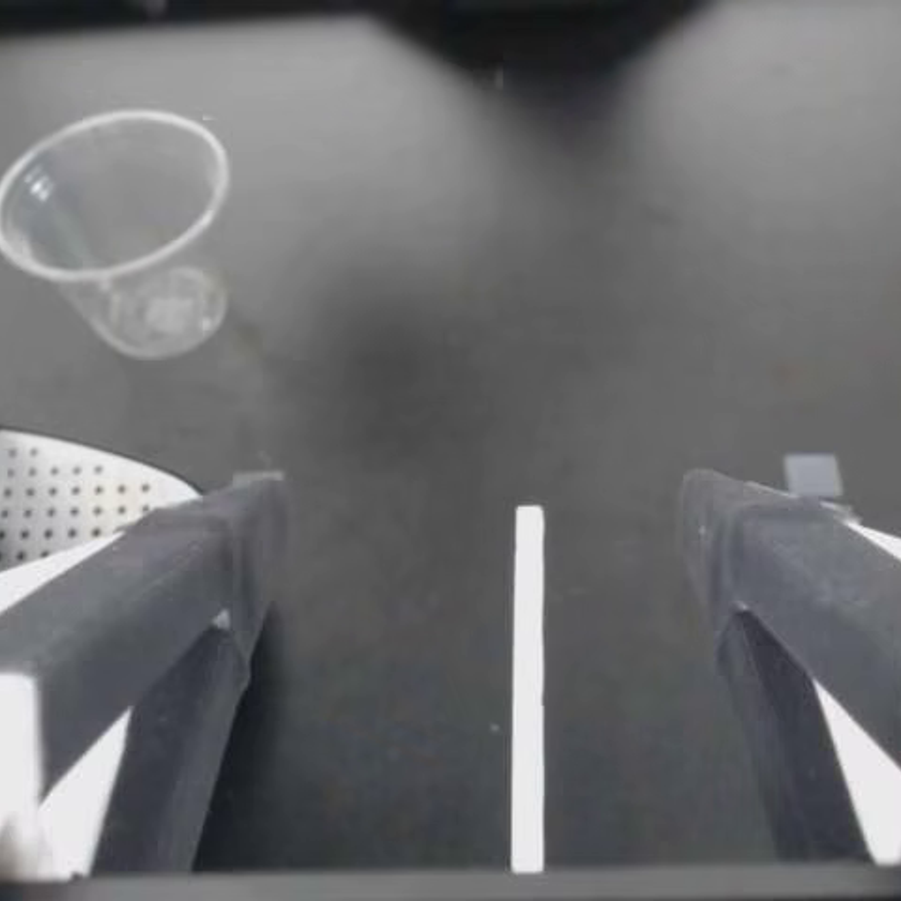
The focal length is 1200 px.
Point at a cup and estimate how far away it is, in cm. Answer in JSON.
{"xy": [107, 207], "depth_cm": 50.7}
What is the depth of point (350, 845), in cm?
37.9
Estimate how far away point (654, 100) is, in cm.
56.4
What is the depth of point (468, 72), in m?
0.59
